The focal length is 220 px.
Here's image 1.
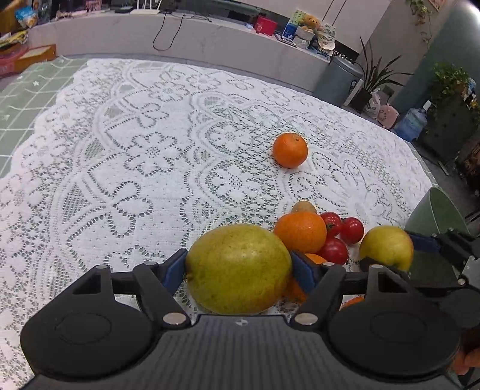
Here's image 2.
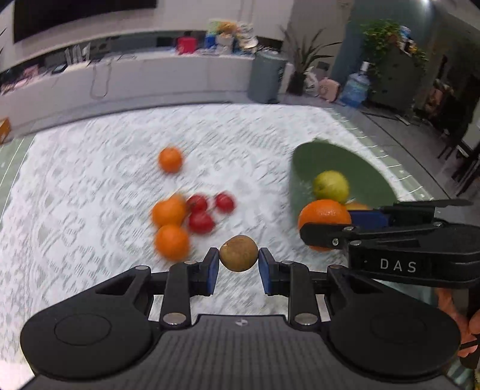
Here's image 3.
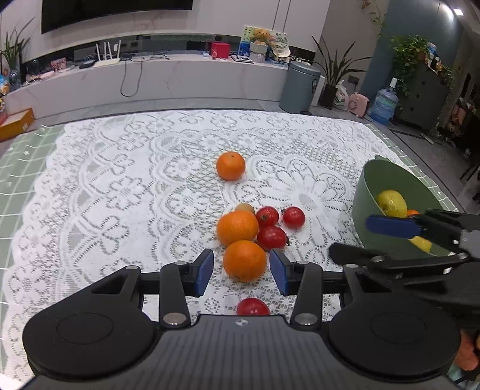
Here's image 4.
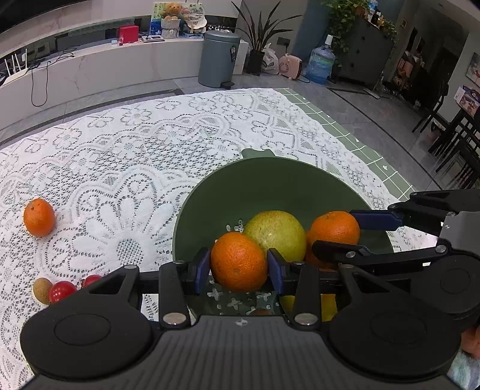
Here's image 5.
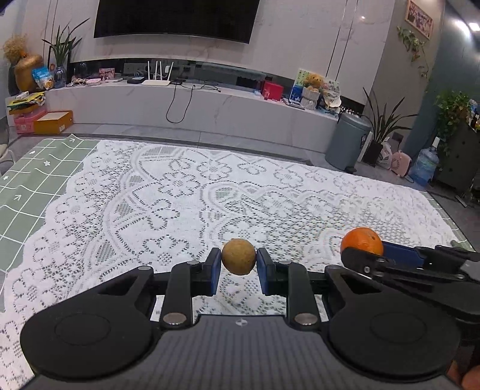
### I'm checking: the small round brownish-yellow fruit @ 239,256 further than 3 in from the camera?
yes

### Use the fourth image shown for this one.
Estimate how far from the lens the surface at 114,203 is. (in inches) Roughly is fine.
approx. 9 in

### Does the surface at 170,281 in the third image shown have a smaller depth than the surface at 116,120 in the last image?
yes

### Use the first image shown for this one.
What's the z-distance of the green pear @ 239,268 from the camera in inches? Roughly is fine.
approx. 5 in

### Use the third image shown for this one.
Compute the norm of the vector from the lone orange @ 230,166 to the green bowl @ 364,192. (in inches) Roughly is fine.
approx. 8 in

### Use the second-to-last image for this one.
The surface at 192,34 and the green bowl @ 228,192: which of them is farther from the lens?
the surface at 192,34

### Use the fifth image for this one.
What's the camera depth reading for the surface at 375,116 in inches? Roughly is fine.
approx. 67 in

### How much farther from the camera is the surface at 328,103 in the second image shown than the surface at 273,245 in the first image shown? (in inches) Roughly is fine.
75 in

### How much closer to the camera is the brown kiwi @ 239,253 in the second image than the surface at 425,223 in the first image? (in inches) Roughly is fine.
2 in

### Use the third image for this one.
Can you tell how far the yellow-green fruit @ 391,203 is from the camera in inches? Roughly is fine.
approx. 11 in

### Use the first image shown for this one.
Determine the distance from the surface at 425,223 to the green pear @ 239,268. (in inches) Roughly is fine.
approx. 9 in

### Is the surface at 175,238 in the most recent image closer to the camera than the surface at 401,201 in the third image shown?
yes

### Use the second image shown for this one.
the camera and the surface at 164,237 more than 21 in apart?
no

